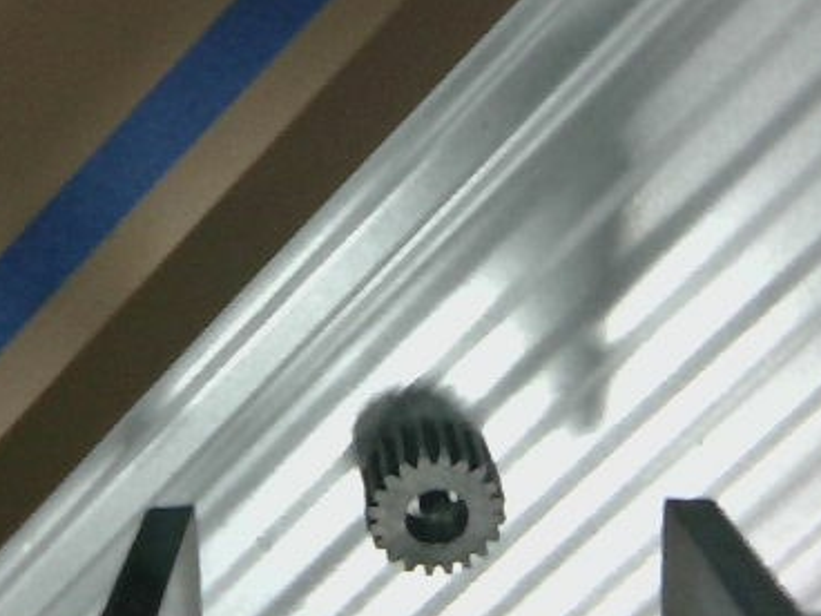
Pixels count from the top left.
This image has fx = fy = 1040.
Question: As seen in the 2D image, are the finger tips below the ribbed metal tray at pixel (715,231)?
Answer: Yes

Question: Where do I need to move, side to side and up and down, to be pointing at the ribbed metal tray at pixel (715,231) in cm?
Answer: Right by 4.4 cm / up by 4.9 cm

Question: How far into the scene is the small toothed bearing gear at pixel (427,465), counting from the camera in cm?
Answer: 15.4 cm

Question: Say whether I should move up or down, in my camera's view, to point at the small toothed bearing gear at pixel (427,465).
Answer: Up

